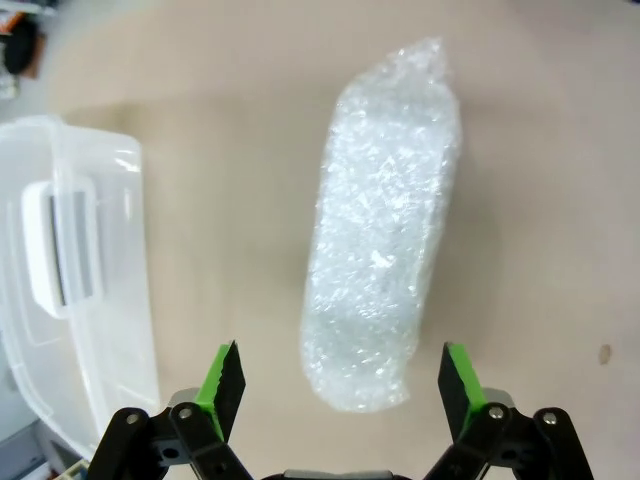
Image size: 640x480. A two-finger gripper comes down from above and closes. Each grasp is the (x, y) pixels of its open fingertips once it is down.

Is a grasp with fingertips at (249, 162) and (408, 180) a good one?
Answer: No

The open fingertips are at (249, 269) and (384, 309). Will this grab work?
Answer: No

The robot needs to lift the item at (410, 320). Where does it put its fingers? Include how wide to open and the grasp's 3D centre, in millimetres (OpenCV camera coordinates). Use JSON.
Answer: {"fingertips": [[312, 222], [458, 249]], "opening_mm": 76, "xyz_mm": [31, -7, 177]}

